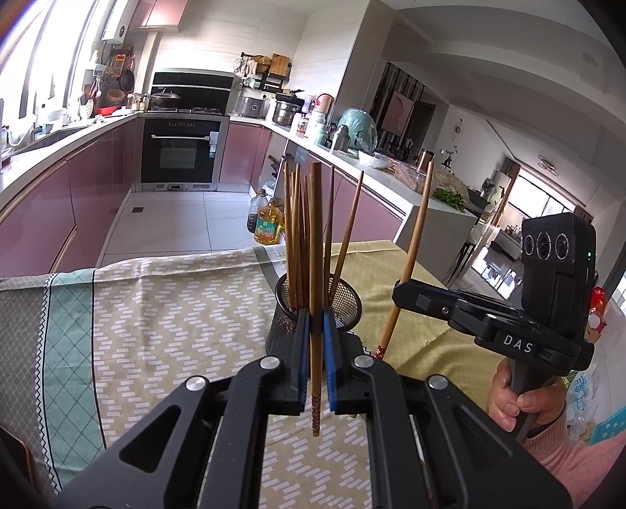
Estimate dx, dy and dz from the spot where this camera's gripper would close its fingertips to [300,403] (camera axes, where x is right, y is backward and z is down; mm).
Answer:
(-4, 64, 13)

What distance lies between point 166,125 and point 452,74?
3.631 metres

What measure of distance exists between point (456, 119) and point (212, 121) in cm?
441.1

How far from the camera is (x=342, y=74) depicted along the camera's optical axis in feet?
4.822

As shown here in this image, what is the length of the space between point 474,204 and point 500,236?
2.043m

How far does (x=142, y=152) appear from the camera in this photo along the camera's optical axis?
5.501 ft

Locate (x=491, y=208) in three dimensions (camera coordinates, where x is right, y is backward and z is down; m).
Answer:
(4.776, -5.149, -1.223)

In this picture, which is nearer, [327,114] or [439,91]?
[327,114]

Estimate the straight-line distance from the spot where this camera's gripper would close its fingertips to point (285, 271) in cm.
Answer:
27.6

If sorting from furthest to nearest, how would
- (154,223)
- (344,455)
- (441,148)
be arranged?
1. (441,148)
2. (154,223)
3. (344,455)

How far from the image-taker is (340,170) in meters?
1.098

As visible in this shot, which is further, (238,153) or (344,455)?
(238,153)

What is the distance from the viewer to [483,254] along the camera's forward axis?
146.83 inches

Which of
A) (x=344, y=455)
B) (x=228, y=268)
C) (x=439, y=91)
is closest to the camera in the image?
(x=344, y=455)

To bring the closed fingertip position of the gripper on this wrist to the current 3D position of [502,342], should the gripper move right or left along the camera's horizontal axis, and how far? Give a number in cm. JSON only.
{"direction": "right", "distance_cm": 10.9}

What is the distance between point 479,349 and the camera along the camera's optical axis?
365 mm

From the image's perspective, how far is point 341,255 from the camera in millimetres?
265

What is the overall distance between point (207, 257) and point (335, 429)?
30.3 cm

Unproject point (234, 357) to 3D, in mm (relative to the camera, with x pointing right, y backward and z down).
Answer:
(-93, -253, 121)

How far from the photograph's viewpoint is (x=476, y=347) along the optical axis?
1.202ft

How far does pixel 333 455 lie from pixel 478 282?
394.7 centimetres

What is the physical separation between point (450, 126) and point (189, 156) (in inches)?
177.83

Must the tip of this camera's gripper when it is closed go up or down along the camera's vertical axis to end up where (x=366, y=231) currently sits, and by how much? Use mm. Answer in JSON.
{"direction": "up", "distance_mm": 126}

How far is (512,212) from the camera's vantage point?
460.5 cm

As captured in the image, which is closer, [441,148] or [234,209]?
[234,209]

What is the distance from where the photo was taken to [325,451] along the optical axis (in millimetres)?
185

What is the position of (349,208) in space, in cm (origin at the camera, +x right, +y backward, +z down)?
(15.5, -106.2, -20.3)
